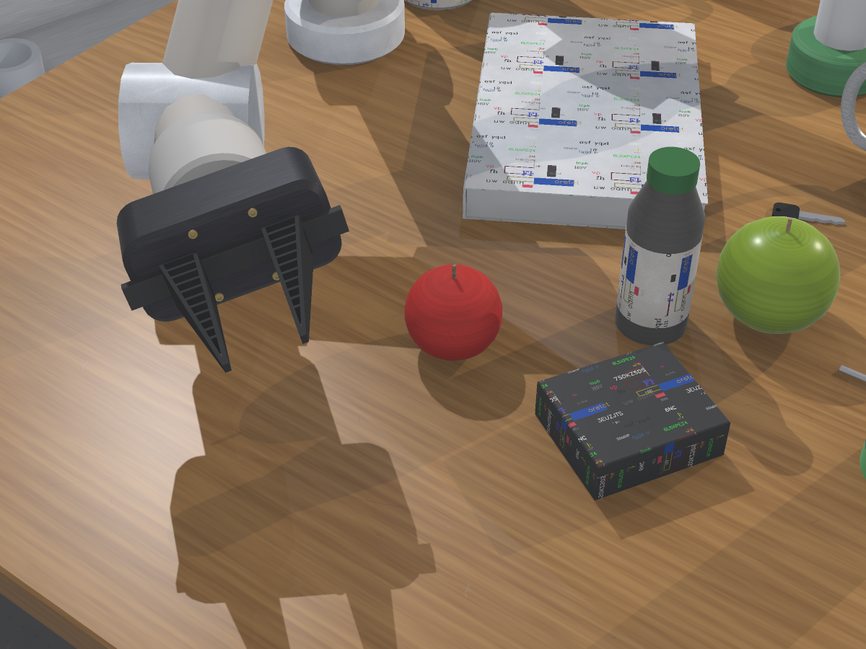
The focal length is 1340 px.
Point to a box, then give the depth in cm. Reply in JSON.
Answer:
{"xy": [631, 420], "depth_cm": 76.3}

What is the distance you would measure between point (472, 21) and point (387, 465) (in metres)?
0.52

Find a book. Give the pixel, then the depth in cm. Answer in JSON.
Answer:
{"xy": [578, 117], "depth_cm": 99.8}

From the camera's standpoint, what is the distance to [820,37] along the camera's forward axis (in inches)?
41.76

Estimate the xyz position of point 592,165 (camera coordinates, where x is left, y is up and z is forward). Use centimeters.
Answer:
(-11.3, 11.3, 95.2)

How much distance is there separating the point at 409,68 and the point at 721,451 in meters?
0.47

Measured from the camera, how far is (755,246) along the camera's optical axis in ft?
2.70

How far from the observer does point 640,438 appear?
0.75m

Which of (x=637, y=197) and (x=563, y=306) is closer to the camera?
(x=637, y=197)

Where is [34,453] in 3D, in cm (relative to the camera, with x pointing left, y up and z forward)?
(23.4, -7.6, 78.3)

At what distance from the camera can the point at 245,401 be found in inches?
32.09

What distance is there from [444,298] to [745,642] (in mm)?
264

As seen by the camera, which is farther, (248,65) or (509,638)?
(248,65)

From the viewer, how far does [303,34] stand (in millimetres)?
1093

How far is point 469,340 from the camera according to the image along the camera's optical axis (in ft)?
2.65

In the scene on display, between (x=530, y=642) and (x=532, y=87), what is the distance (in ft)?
1.60

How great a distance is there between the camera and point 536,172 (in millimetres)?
945

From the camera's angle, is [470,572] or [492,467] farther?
[492,467]

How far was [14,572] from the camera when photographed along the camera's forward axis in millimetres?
719
